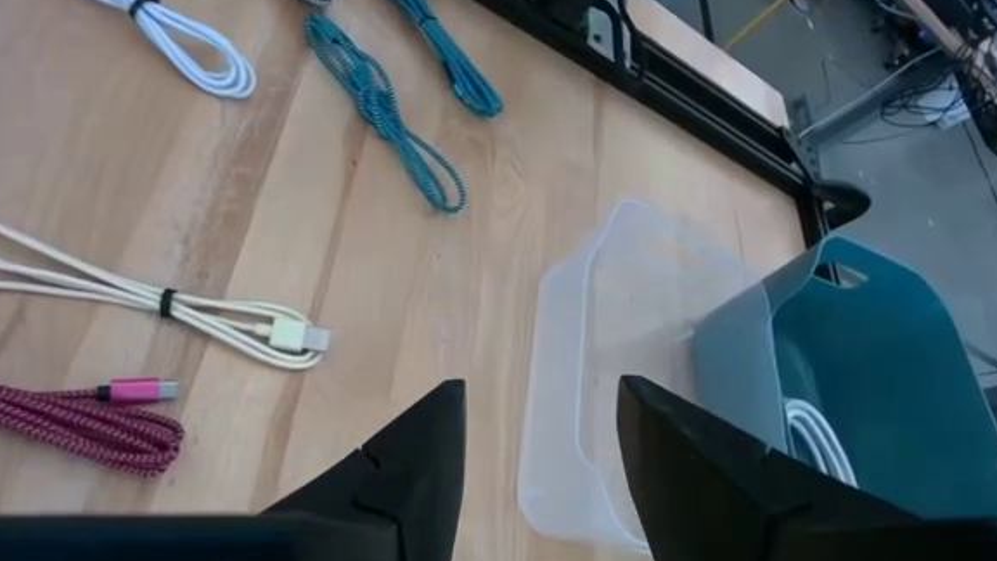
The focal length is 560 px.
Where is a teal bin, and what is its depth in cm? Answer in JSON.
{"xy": [869, 359], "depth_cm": 45.7}
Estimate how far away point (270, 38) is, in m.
0.34
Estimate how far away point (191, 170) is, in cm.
28.9
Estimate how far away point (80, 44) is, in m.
0.28
